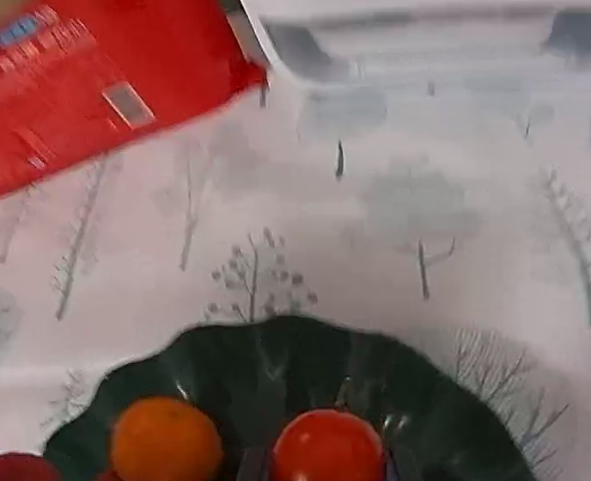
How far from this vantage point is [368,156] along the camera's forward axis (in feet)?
1.005

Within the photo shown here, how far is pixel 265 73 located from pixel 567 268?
0.875ft

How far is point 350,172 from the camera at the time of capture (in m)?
0.302

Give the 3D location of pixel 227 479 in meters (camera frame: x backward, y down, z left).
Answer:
(-0.202, 0.099, 0.030)

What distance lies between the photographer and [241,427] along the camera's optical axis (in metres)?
0.215

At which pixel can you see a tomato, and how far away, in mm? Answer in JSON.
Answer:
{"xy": [328, 468], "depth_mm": 105}

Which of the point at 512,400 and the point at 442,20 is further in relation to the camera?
the point at 442,20

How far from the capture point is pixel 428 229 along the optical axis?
26.2cm

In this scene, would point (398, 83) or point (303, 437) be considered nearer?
point (303, 437)

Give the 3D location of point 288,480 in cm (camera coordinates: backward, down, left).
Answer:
(-10.7, 5.2, 0.2)

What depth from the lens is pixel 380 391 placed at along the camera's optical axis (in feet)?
0.646

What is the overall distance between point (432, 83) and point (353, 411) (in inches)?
8.84

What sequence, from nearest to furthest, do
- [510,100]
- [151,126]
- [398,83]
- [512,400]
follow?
[512,400] < [510,100] < [398,83] < [151,126]

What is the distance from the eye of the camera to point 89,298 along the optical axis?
0.309 meters

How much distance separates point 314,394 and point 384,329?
47mm

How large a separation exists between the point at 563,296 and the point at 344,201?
12.7 centimetres

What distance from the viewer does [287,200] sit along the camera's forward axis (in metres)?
0.304

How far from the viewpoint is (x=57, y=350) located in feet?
0.960
